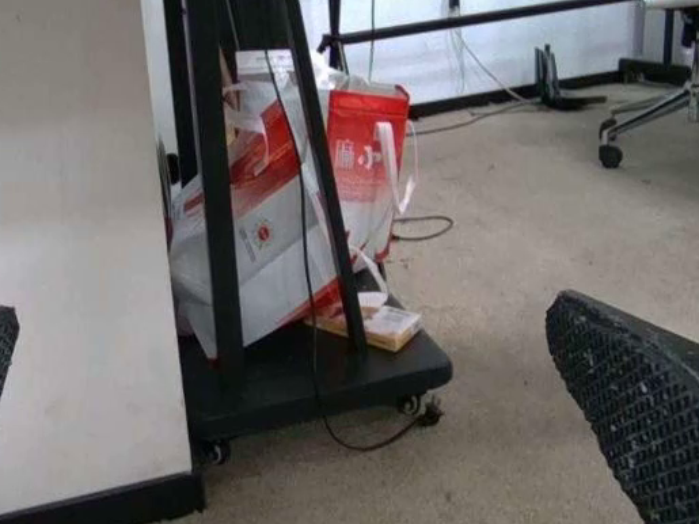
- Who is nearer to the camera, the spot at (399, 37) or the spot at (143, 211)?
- the spot at (143, 211)
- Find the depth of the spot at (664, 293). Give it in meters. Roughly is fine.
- 1.47 m
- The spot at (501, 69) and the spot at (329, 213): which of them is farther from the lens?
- the spot at (501, 69)
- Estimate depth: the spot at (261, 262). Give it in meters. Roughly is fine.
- 1.04 m
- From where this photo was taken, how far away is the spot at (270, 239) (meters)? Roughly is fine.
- 1.04 m
